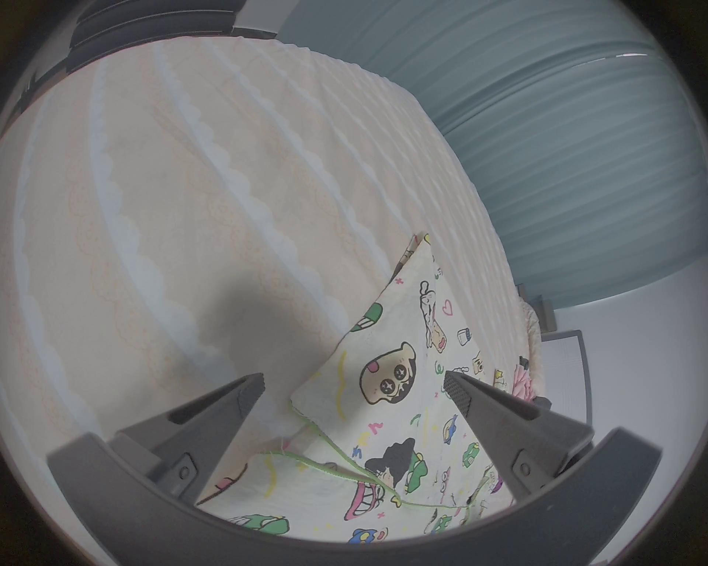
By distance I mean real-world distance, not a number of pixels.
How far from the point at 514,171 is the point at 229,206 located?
1.464 m

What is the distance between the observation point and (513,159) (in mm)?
815

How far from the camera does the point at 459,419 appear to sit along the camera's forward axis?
209 mm

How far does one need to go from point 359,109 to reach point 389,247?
0.886 ft

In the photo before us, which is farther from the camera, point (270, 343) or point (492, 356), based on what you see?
point (492, 356)

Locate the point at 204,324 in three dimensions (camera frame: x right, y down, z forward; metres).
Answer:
(-0.077, 0.021, 0.083)

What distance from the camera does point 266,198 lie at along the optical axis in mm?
123

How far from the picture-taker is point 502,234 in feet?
3.742

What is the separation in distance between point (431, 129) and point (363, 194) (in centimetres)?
74.5

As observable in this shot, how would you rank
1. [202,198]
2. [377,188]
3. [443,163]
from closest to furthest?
1. [202,198]
2. [377,188]
3. [443,163]

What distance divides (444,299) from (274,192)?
0.228 meters

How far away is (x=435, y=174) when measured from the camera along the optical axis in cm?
39.2

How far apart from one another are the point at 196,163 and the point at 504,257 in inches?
48.20

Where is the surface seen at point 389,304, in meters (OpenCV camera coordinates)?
(0.031, 0.018, 0.163)

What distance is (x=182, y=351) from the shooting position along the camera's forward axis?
0.072m

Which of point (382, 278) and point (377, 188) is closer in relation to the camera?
point (382, 278)

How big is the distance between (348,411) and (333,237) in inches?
4.95

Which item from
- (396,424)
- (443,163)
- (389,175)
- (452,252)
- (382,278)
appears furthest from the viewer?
(443,163)

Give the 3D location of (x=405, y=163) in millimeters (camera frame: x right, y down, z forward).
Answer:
(91, -212, 296)

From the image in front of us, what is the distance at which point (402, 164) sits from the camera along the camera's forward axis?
0.286 m

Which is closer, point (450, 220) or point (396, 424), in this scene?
point (396, 424)

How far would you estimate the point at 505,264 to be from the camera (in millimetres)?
833

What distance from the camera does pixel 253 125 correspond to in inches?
4.99
